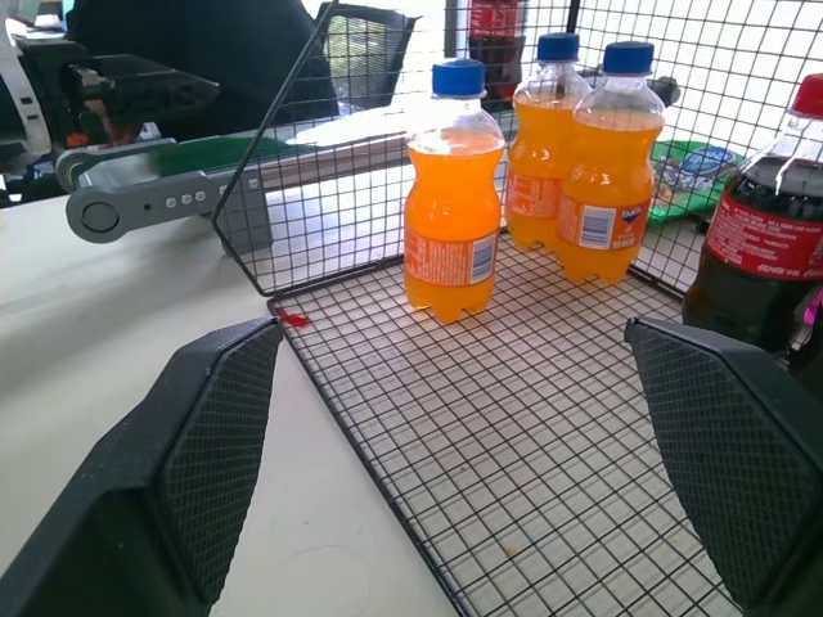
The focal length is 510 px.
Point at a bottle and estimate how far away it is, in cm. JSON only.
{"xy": [453, 205], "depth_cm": 29.8}
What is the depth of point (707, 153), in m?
0.565
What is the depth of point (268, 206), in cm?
45.3
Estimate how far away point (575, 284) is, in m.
0.382
